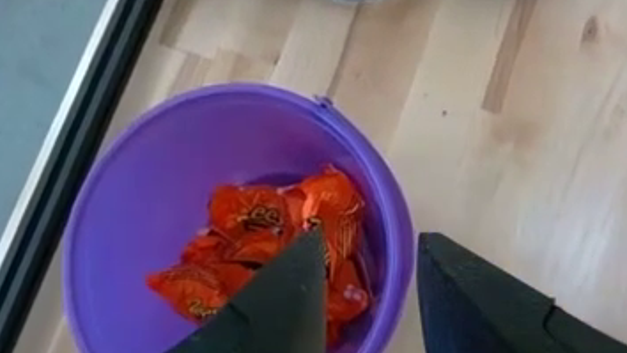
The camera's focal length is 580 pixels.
estimated depth of the surface at (160, 98) (millimetres): 387
camera range to the surface at (165, 78) (millimetres): 388
estimated depth of the surface at (163, 114) (millimetres): 256
depth at the surface at (309, 78) (millimetres): 369
lens-to-surface at (211, 293) distance (millimetres): 301
the surface at (110, 62) distance to camera (millimetres): 380
